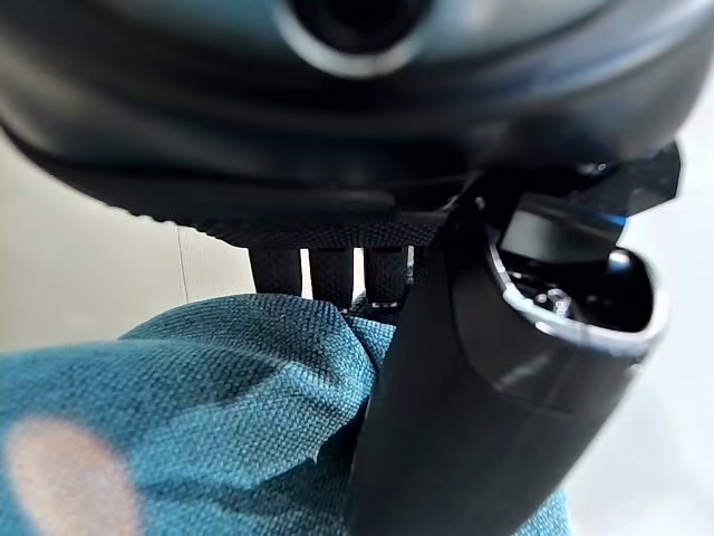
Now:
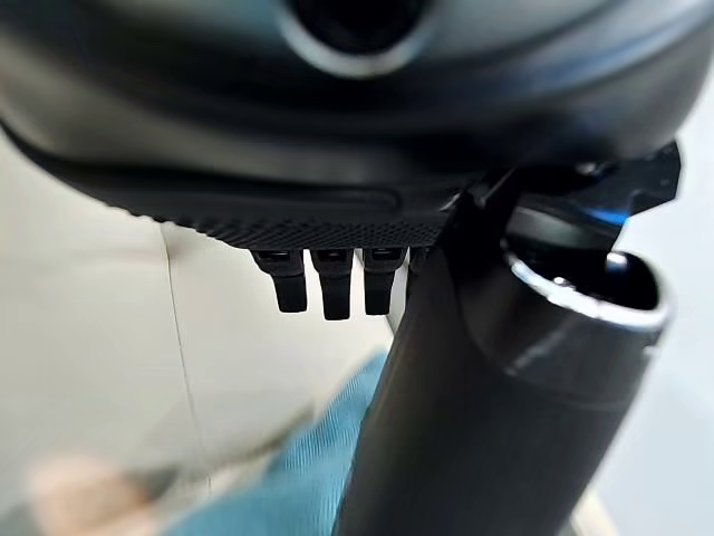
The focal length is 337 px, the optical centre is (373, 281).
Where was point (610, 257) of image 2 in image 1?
on the gripper
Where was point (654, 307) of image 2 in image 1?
on the gripper
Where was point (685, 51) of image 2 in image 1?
on the gripper
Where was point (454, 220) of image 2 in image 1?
on the gripper
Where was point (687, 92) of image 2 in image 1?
on the gripper
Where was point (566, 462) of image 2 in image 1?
on the gripper
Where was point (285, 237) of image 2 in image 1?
on the gripper
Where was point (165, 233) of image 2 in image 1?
hidden
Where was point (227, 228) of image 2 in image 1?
on the gripper
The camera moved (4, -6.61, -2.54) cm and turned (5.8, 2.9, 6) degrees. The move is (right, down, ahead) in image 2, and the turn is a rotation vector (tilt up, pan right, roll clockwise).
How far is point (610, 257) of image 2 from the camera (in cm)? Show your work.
Match in image 1: it moves with the camera, so can't triangulate
Depth ≈ 6.4 cm
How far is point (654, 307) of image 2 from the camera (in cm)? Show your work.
Match in image 1: it moves with the camera, so can't triangulate
Depth ≈ 5.8 cm
